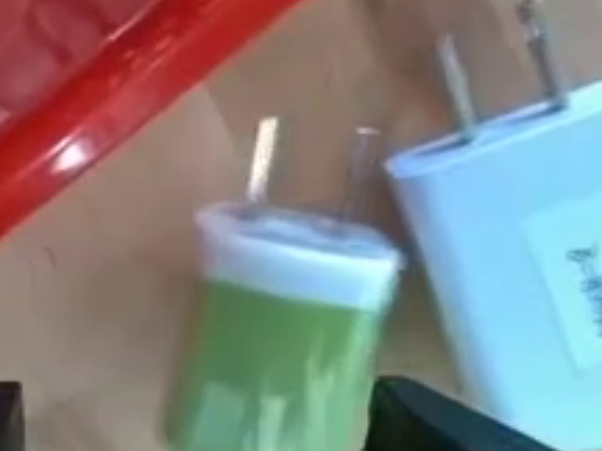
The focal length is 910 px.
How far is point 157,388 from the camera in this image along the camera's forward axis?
0.525ft

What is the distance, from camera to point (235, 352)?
135mm

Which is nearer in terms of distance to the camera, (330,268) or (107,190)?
(330,268)

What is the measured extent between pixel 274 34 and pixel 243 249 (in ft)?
0.127

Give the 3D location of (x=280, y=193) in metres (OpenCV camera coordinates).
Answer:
(-0.004, -0.005, 0.155)

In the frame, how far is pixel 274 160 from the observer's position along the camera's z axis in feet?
0.505

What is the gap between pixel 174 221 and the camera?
15.5 centimetres

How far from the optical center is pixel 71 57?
0.488 feet

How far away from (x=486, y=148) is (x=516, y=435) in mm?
52

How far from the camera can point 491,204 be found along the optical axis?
13.6 centimetres

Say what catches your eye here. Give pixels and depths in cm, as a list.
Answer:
- green plug adapter (288, 354): 13.5 cm
- white plug adapter (578, 263): 13.6 cm

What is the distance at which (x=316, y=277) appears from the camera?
133 mm

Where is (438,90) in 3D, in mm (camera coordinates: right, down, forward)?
(21, -21, 154)

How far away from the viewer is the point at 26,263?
155 millimetres

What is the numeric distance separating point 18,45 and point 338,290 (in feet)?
0.219

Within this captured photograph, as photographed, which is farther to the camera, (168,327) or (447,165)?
(168,327)

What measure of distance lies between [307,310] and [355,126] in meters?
0.036
